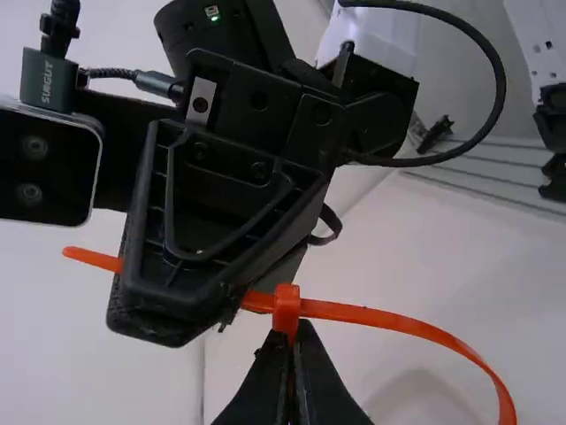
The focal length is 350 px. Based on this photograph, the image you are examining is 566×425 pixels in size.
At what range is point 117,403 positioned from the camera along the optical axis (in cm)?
55.0

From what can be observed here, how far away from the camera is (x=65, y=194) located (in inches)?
5.48

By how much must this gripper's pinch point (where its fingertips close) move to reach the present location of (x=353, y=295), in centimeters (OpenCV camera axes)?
(11.8, 11.6, 56.0)

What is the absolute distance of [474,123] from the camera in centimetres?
80.0

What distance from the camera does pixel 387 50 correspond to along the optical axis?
0.23 m

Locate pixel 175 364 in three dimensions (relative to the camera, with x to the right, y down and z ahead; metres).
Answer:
(-0.252, 0.325, 0.752)

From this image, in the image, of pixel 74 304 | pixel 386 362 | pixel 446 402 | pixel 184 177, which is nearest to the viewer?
pixel 184 177

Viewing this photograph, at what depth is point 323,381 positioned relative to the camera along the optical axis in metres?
0.06

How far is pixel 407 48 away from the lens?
232 mm

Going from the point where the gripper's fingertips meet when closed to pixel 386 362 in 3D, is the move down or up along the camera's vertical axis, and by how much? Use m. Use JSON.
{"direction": "down", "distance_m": 0.175}

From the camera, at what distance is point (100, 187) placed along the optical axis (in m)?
0.16

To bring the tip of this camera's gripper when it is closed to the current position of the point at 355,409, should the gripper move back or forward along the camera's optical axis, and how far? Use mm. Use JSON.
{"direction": "back", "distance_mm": 40}

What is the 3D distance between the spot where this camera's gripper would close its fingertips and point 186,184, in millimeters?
65

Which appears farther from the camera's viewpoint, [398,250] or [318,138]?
[398,250]

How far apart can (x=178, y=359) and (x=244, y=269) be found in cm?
79.2

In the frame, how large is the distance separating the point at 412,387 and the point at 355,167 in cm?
58.4

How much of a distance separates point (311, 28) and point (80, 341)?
0.80 m

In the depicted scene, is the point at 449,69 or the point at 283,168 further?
the point at 449,69

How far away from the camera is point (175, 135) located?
0.12m

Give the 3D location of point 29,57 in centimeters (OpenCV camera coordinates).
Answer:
(-9.8, -5.9, 12.9)

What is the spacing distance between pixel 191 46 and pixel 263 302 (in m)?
0.16

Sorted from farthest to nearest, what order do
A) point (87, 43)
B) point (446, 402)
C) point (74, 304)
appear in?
point (87, 43)
point (74, 304)
point (446, 402)

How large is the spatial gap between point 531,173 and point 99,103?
603 mm

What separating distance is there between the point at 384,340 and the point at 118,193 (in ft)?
1.54

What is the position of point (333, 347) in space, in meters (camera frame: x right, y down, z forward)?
(0.073, 0.223, 0.583)

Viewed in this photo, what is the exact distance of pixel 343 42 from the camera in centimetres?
22.8
